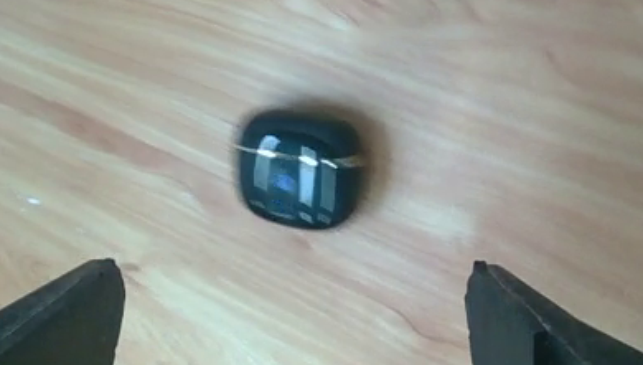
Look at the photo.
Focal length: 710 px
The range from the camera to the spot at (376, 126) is 26 centimeters.
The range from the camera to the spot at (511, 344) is 11 centimeters.
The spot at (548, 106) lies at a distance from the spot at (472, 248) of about 6 centimeters.
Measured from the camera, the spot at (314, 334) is 30 centimeters away.
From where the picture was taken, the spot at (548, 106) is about 23 centimeters away.
